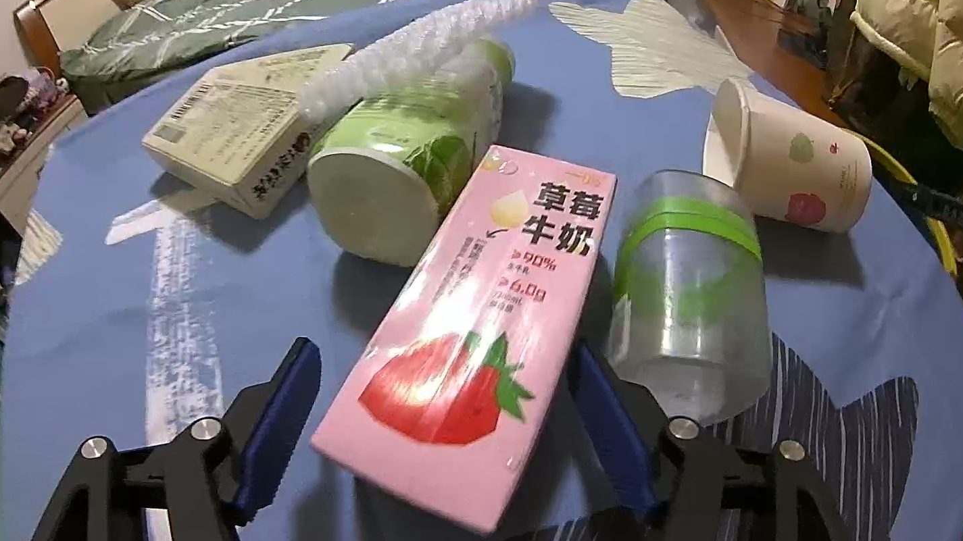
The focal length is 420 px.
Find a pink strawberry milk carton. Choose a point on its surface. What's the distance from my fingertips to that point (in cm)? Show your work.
Where the fingertips would meet: pixel (437, 350), depth ≈ 13.1 cm
Pink strawberry milk carton: pixel (440, 410), depth ≈ 8.6 cm
Ahead = object depth - fingertip depth = 8.6 - 13.1 = -4.5 cm
Right of the fingertips ≈ 0.1 cm
Down from the fingertips ≈ 0.2 cm
Straight-line distance = √(ahead² + right² + down²) = √((-4.5)² + 0.1² + 0.2²) = 4.5 cm
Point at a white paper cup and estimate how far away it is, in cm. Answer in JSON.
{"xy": [766, 161], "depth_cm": 13.0}
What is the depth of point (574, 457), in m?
0.112
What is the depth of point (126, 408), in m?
0.131
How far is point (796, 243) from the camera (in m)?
0.151
